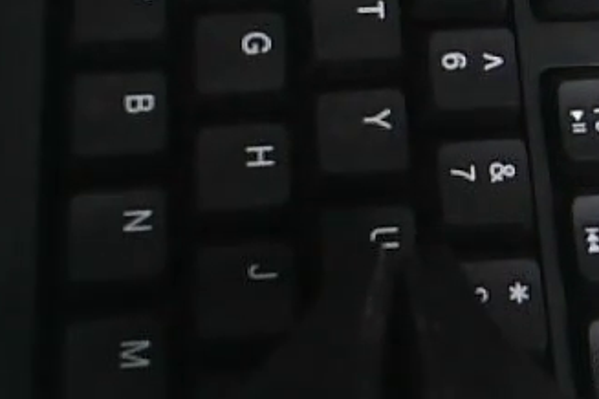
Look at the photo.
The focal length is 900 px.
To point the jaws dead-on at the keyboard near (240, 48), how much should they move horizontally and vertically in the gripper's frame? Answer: left 24 mm; up 31 mm
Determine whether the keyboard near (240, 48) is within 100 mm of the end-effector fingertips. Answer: yes
